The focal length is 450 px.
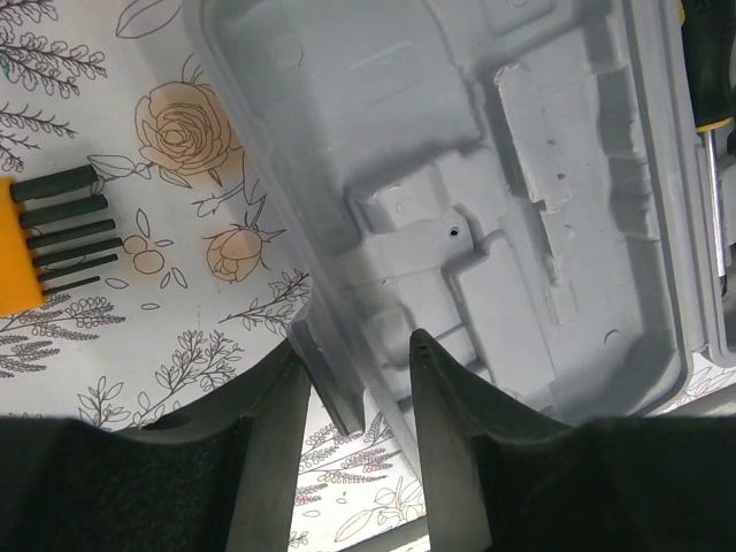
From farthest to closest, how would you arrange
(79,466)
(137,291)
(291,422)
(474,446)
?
(137,291)
(291,422)
(474,446)
(79,466)

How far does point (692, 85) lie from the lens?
15.2cm

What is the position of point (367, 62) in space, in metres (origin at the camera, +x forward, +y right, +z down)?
(0.134, -0.001, -0.066)

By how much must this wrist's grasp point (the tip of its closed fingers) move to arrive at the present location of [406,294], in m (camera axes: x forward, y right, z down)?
(0.004, 0.016, -0.014)

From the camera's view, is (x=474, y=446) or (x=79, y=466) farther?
(x=474, y=446)

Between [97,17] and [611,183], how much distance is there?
0.173 metres

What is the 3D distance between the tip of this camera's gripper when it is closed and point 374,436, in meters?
0.054

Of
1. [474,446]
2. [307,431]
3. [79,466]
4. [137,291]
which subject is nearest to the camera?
[79,466]

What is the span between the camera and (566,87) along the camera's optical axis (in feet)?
0.491

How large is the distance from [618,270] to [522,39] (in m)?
0.097

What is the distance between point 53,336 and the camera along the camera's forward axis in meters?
0.138

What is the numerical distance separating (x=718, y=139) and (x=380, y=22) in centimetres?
13.0

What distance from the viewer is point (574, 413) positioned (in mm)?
194

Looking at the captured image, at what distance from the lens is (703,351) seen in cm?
19.5

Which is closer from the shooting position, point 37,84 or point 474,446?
point 474,446

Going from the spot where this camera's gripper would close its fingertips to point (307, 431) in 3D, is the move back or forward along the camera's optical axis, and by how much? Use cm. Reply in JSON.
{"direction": "forward", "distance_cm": 2.3}

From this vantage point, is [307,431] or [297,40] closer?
[297,40]

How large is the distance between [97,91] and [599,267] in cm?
18.2

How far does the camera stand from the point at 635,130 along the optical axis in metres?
0.152

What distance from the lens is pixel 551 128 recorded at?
5.99 inches

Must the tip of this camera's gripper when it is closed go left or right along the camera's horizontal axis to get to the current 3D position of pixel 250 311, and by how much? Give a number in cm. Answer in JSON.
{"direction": "left", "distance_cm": 3.7}

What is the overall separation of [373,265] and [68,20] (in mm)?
106

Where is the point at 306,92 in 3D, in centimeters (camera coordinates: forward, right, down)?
(13.2, -1.9, -5.6)

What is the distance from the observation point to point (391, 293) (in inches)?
5.94

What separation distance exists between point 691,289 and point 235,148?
0.180 m

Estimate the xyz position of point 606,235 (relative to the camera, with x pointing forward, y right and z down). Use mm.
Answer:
(173, 92, -18)

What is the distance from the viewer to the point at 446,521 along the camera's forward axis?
8.5cm
